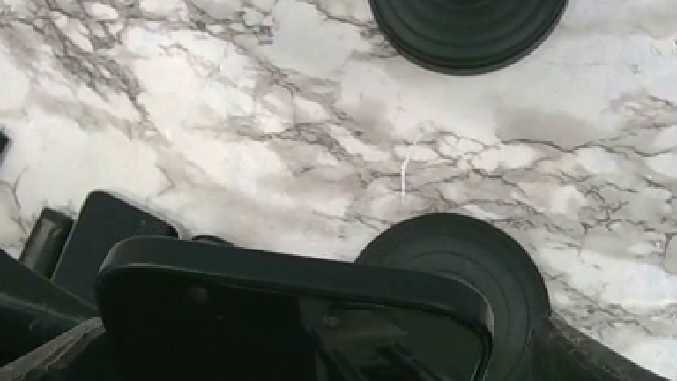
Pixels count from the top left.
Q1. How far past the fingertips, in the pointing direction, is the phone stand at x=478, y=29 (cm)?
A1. 24.4 centimetres.

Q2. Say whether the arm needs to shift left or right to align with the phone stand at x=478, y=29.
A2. Right.

